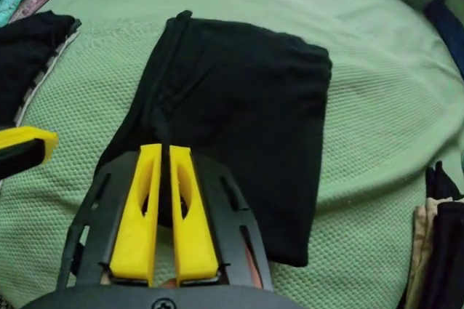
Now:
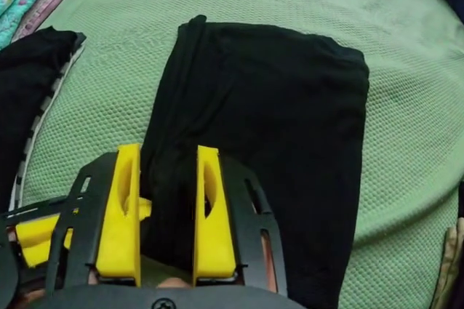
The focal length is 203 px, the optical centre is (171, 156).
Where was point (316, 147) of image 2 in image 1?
[280, 122]
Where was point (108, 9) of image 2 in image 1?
[103, 0]
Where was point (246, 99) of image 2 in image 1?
[220, 79]
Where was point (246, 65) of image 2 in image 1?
[222, 53]
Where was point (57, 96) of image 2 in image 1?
[50, 72]
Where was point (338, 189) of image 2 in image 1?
[300, 158]
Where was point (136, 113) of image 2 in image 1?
[123, 88]
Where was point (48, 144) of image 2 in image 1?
[38, 113]
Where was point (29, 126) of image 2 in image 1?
[21, 96]
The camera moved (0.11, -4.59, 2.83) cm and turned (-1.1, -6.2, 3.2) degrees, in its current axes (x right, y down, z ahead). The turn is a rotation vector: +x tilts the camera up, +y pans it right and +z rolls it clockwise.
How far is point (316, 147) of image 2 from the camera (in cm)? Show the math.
Same point in image 1: (280, 122)
Lens distortion: too large to triangulate
Depth by eye ~ 19.1 cm
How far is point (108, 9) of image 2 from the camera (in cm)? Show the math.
Same point in image 1: (103, 0)
Lens distortion: too large to triangulate
Depth by eye ~ 38.5 cm
